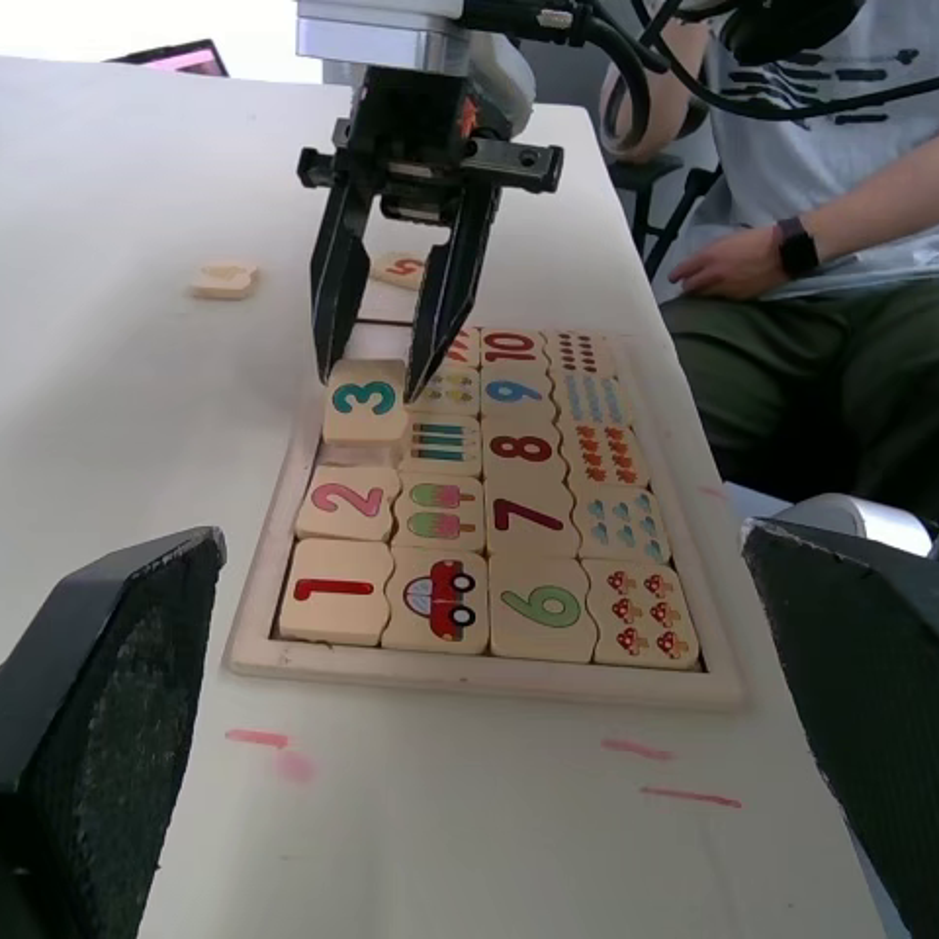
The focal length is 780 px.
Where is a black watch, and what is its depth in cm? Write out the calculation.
Pixel: (797, 249)
Opposite edges: (790, 220), (804, 275)
Apparent size = √((804 − 790)² + (275 − 220)²) = 57 px
True size ≈ 6.7 cm
Depth = focal length × true size ÷ apparent size = 780 × 6.7 ÷ 57 = 91.7 cm
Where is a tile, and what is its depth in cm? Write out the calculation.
Pixel: (437, 587)
Opposite edges: (389, 597), (486, 604)
Apparent size = √((486 − 389)² + (604 − 597)²) = 97 px
True size ≈ 2.7 cm
Depth = focal length × true size ÷ apparent size = 780 × 2.7 ÷ 97 = 21.7 cm
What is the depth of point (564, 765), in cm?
17.8
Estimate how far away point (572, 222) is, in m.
0.473
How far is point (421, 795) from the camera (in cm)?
17.0
